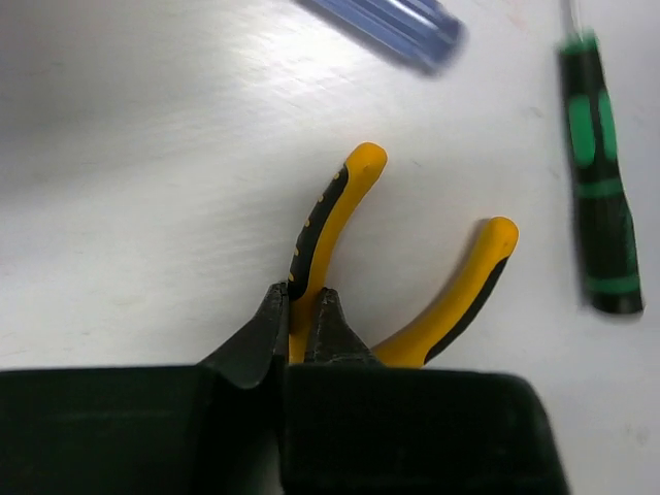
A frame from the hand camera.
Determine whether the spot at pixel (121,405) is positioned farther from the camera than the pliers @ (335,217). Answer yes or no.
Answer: No
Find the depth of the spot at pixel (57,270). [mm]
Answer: By my estimate, the spot at pixel (57,270) is 146 mm from the camera.
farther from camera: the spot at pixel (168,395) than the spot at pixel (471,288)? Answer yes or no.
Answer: No
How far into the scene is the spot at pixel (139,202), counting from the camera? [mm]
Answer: The range from the camera to the spot at pixel (139,202) is 141 mm.
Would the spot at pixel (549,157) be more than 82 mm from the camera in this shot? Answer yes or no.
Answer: Yes
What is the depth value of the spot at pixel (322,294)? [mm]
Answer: The camera sees the spot at pixel (322,294) at a depth of 135 mm.
